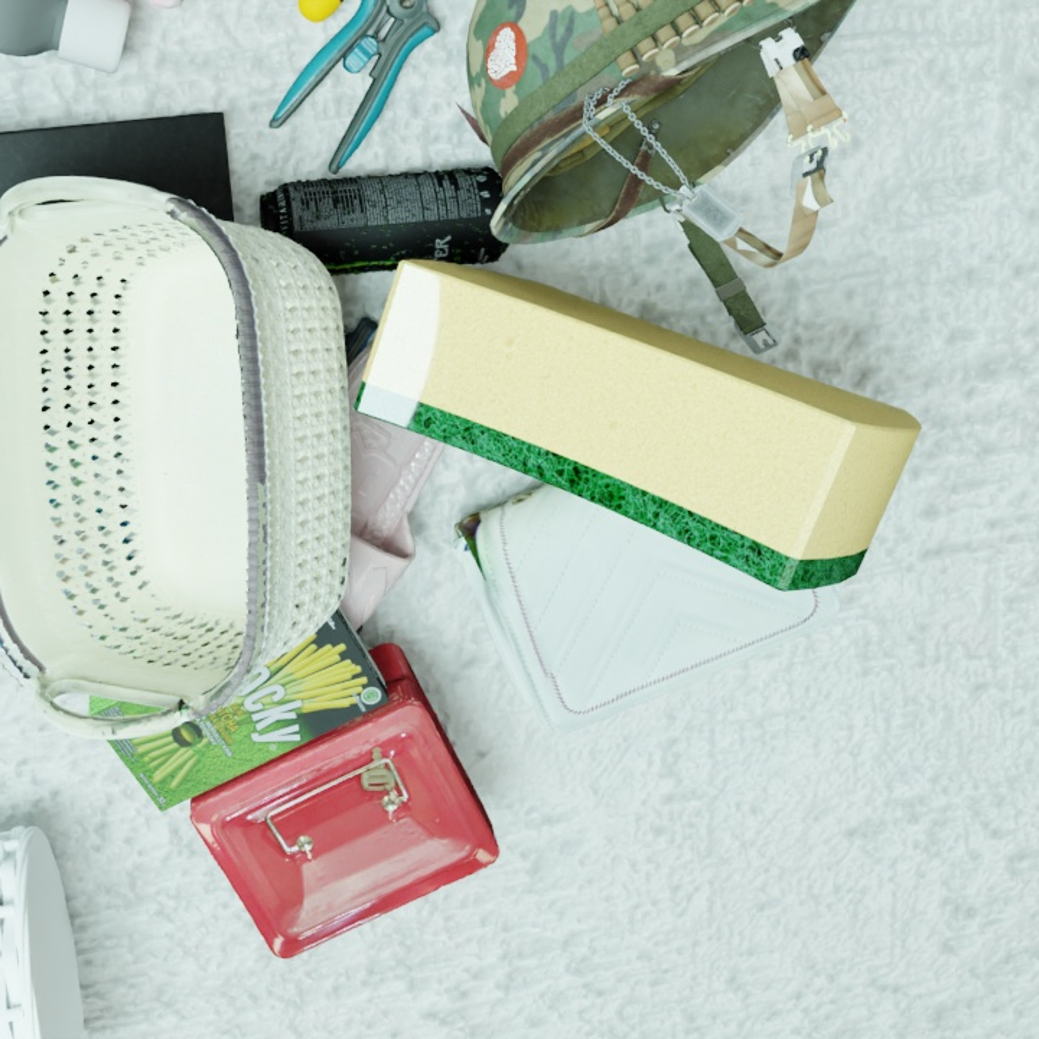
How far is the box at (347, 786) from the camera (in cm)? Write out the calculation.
Edges: (218, 864), (451, 743)
Actual size parallel to the image plane ≈ 16.2 cm
Apparent size = √((451 − 218)² + (864 − 743)²) = 263 px
Focal length ≈ 1320 px
Distance from the camera = focal length × actual size ÷ apparent size = 1320 × 16.2 ÷ 263 = 81.3 cm
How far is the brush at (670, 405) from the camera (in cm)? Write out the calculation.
Edges: (374, 336), (882, 519)
Actual size parallel to the image plane ≈ 27.3 cm
Apparent size = √((882 − 374)² + (519 − 336)²) = 540 px
Distance from the camera = focal length × actual size ÷ apparent size = 1320 × 27.3 ÷ 540 = 66.7 cm
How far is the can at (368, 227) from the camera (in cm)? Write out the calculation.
Edges: (261, 224), (498, 205)
Actual size parallel to the image plane ≈ 13.2 cm
Apparent size = √((498 − 261)² + (224 − 205)²) = 238 px
Distance from the camera = focal length × actual size ÷ apparent size = 1320 × 13.2 ÷ 238 = 73.2 cm
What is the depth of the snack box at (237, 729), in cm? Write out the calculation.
Edges: (138, 782), (368, 651)
Actual size parallel to the image plane ≈ 14.9 cm
Apparent size = √((368 − 138)² + (782 − 651)²) = 265 px
Distance from the camera = focal length × actual size ÷ apparent size = 1320 × 14.9 ÷ 265 = 74.2 cm
